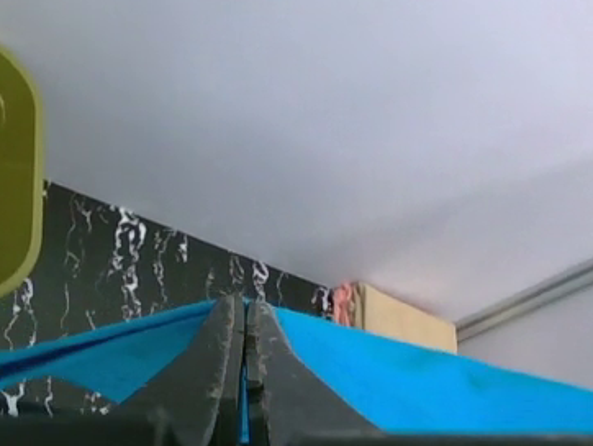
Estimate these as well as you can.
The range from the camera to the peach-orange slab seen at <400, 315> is 103 cm.
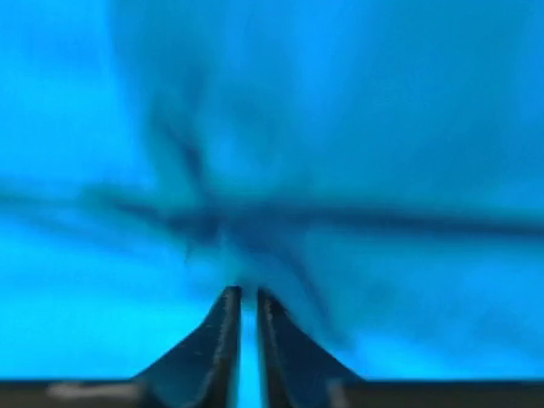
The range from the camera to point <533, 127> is 11 cm.
